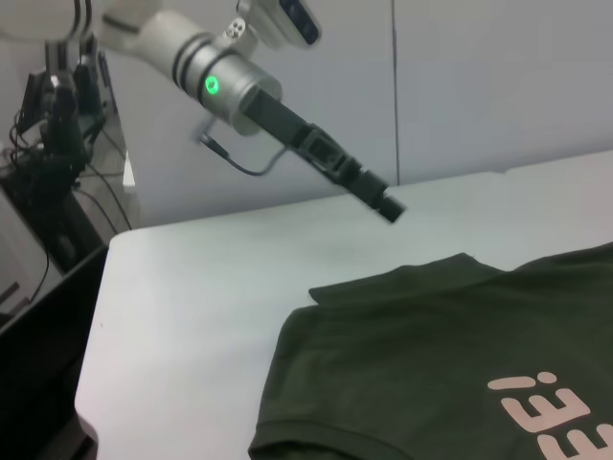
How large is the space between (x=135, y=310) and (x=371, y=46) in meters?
0.486

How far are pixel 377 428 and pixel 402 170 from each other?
553mm

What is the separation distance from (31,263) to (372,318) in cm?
152.8

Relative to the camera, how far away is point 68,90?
1.371m

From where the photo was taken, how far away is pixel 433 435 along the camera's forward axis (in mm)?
399

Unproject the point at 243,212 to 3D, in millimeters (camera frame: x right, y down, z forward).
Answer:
(-101, -28, 854)

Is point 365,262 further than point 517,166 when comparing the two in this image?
No

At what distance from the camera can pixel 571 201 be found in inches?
30.17

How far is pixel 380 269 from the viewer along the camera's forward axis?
642 millimetres

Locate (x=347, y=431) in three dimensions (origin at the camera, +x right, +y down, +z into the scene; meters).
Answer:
(0.025, 0.141, 0.412)

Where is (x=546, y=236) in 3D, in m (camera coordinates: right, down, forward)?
(0.271, 0.005, 0.677)

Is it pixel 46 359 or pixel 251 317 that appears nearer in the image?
pixel 251 317

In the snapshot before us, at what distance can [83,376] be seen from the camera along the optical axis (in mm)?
510

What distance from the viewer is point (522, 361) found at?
0.467 m

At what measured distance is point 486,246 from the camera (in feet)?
2.192

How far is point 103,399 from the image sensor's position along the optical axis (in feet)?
1.570

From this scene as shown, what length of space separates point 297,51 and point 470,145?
1.017 ft

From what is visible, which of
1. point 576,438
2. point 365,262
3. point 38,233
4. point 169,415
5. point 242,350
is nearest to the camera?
point 576,438

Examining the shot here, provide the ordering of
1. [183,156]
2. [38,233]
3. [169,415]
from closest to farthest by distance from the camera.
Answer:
[169,415] < [183,156] < [38,233]

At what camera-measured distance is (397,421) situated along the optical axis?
41.6cm

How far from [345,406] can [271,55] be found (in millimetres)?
529

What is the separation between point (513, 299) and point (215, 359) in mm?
283

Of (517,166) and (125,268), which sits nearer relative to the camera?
(125,268)
